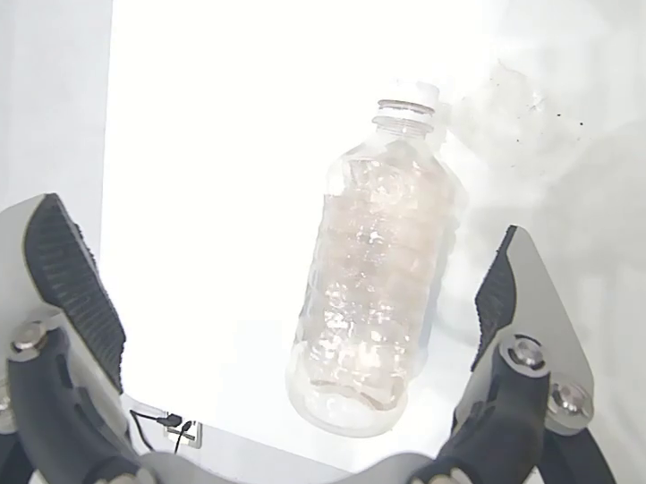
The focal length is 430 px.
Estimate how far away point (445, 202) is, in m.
0.222
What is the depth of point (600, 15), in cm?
21.4
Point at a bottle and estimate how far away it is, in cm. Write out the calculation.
Pixel: (388, 200)
Edges: (339, 433), (413, 83)
Span in the image = sqrt((413 - 339)^2 + (433 - 83)^2) = 358 px
Physical span: about 18.0 cm
Distance = focal length * physical span / span in the image = 430 * 18.0 / 358 = 21.6 cm
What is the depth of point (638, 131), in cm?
21.1
